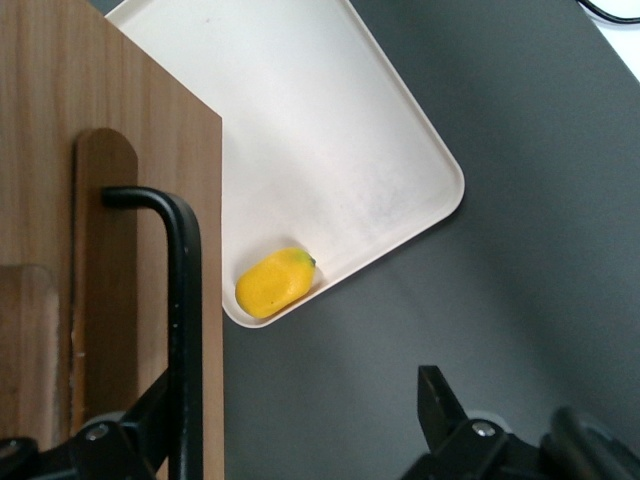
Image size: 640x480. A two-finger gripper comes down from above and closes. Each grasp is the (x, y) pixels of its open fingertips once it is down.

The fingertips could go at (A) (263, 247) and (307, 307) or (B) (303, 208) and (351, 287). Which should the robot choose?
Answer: A

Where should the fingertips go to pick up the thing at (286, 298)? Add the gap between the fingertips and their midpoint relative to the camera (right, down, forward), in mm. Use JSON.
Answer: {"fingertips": [[261, 249], [298, 311]], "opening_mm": 71, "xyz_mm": [-44, 39, 380]}

